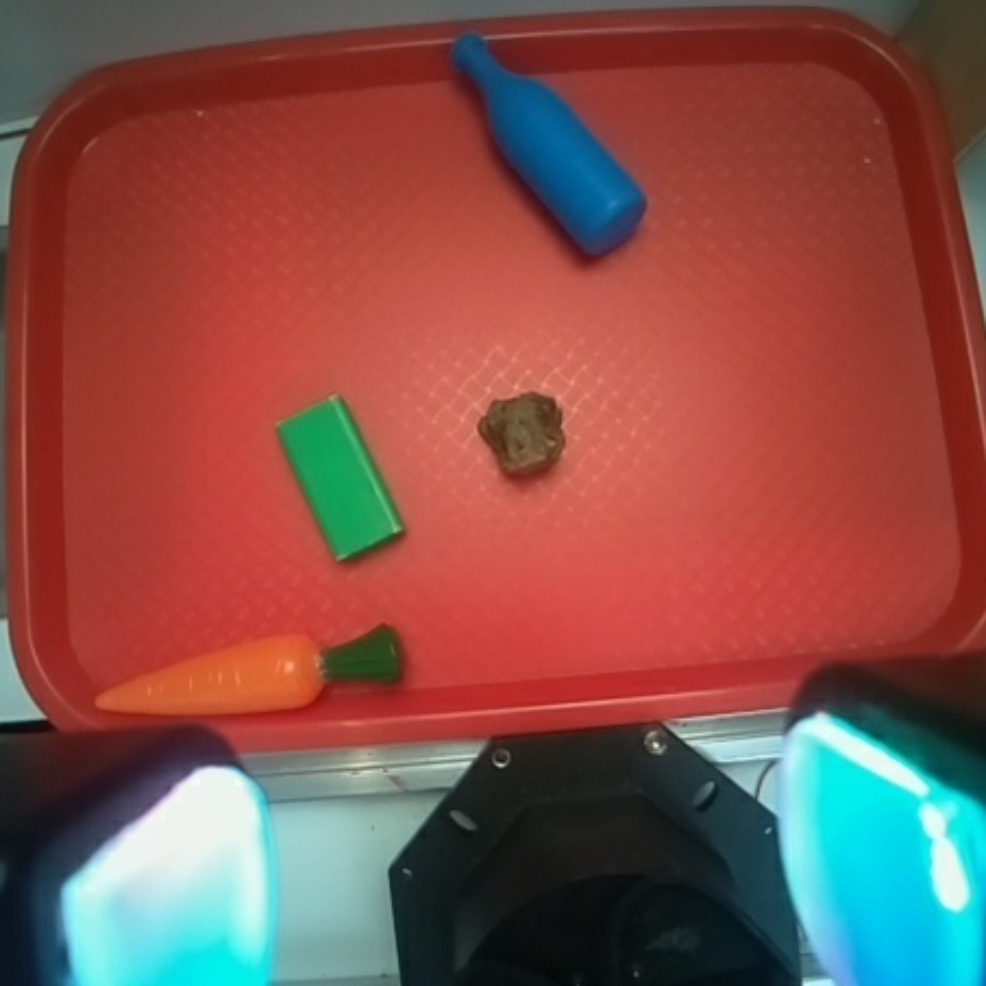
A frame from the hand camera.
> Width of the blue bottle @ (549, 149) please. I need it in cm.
3.5cm
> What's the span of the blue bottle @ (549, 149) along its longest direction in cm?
11.8cm
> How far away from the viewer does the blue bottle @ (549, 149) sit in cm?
30.3cm
